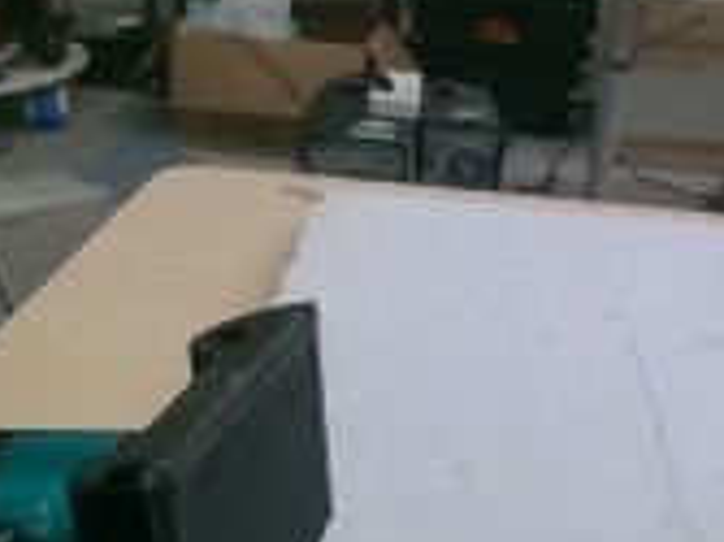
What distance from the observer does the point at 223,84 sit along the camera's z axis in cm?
259.4

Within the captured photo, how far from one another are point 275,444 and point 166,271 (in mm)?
341

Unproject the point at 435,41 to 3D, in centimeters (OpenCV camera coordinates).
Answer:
(23.1, -68.9, 287.7)

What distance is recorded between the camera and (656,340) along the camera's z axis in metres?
0.334

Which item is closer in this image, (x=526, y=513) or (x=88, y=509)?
(x=88, y=509)

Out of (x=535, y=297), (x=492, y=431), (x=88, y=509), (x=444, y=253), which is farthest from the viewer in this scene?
(x=444, y=253)

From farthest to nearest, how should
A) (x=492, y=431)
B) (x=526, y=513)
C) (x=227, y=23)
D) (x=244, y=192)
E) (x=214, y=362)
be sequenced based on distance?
1. (x=227, y=23)
2. (x=244, y=192)
3. (x=492, y=431)
4. (x=526, y=513)
5. (x=214, y=362)

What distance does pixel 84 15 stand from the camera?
10.164ft

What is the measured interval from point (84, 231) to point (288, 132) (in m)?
0.720

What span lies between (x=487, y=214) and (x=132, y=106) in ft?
8.655

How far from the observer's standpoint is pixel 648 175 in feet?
8.601

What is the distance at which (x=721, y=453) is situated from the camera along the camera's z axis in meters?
0.269

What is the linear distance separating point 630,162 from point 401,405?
2.539 meters

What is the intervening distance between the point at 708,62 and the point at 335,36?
3.394ft

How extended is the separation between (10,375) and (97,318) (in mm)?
45

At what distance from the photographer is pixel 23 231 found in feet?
6.761

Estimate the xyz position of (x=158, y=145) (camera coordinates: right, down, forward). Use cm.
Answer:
(-51.1, -32.4, 262.2)

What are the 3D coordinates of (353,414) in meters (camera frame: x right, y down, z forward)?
(-0.002, 0.043, 0.288)

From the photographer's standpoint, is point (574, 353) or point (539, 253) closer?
point (574, 353)

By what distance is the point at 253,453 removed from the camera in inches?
3.27

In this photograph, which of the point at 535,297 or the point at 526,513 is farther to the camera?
the point at 535,297

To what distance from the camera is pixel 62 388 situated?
334 millimetres

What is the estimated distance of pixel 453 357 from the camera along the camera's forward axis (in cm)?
32.0
